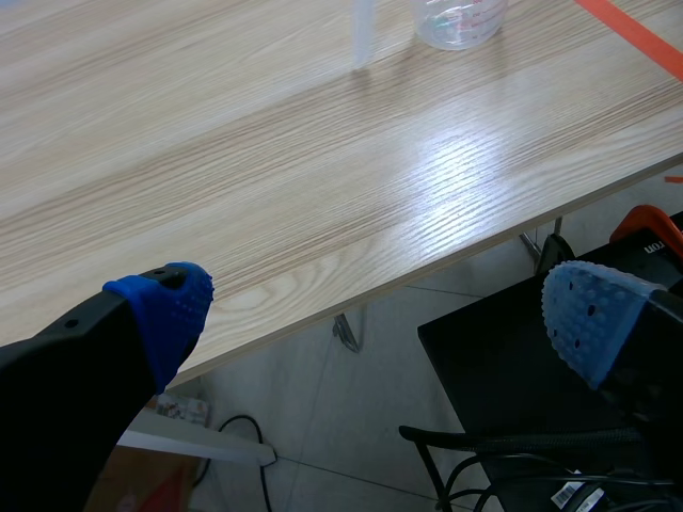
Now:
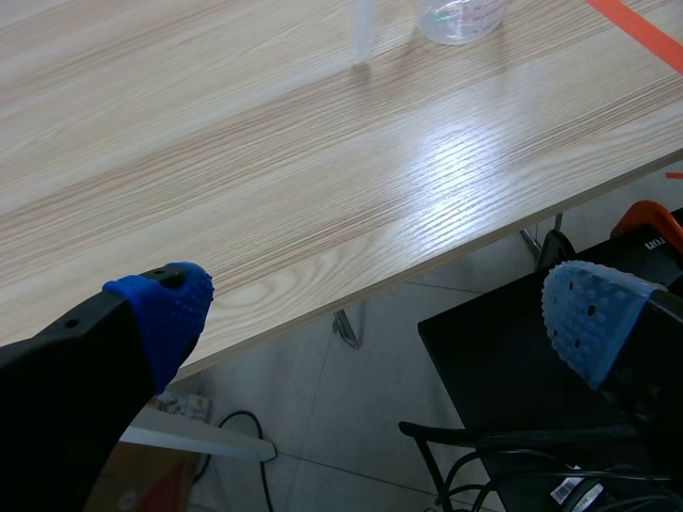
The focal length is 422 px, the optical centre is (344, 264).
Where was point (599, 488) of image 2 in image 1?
[599, 492]
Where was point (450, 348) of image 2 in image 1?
[451, 352]
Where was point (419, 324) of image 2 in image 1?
[420, 328]
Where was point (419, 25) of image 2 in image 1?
[419, 30]
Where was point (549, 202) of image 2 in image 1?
[548, 206]
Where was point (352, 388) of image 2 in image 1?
[352, 392]
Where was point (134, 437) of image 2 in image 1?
[132, 441]
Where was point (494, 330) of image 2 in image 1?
[494, 334]
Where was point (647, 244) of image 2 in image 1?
[646, 248]
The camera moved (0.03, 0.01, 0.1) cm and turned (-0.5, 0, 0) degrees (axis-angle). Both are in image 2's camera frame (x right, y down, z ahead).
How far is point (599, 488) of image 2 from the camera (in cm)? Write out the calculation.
In image 1: (599, 492)
Lens distortion: small
With the camera's turn undone = (599, 492) rotated by (0.5, 0, 0) degrees = (598, 487)
Shift in x = 598 - 599 = -1 px, too small to triangulate
Depth ≈ 36.1 cm
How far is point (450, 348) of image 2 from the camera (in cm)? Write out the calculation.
In image 1: (451, 352)
Lens distortion: small
With the camera's turn undone = (451, 352) rotated by (0.5, 0, 0) degrees = (451, 348)
Shift in x = 451 - 450 = 1 px, too small to triangulate
Depth ≈ 47.9 cm
